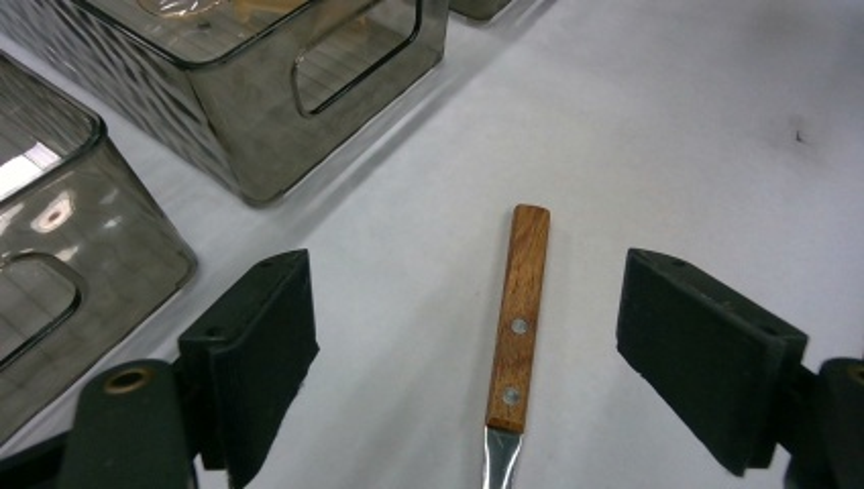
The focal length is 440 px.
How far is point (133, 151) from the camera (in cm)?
21.4
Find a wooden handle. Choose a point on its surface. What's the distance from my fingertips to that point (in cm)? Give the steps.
Where the fingertips would meet: at (469, 274), depth ≈ 11.4 cm
Wooden handle: at (528, 233), depth ≈ 19.1 cm
Forward = object depth - fingertip depth = 19.1 - 11.4 = 7.7 cm
Right of the fingertips ≈ 3.2 cm
Down from the fingertips ≈ -1.3 cm
Straight-line distance = sqrt(forward^2 + right^2 + down^2) = sqrt(7.7^2 + 3.2^2 + (-1.3)^2) = 8.4 cm
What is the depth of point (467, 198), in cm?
21.2
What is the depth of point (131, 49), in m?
0.153
